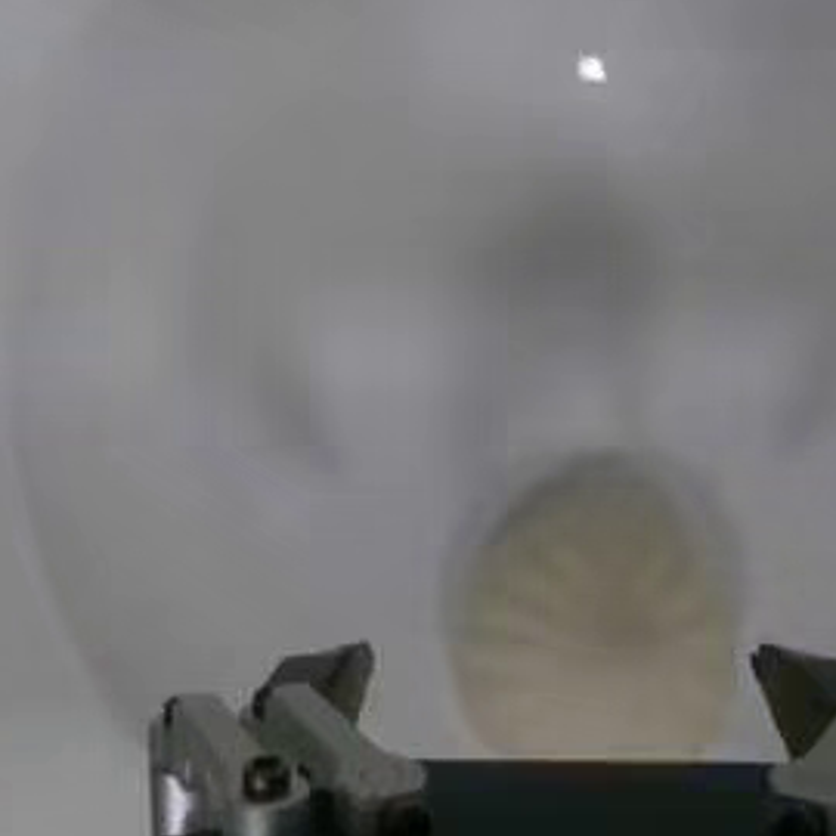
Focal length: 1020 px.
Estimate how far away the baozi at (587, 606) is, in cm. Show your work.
Physical size ≈ 9.0 cm
Edges: (444, 606), (741, 606)
Size in the image = 741 − 444 = 297 px
Depth = focal length × physical size / size in the image = 1020 × 9.0 / 297 = 30.9 cm
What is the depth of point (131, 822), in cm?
28.5
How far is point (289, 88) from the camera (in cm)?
28.8
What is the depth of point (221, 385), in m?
0.287
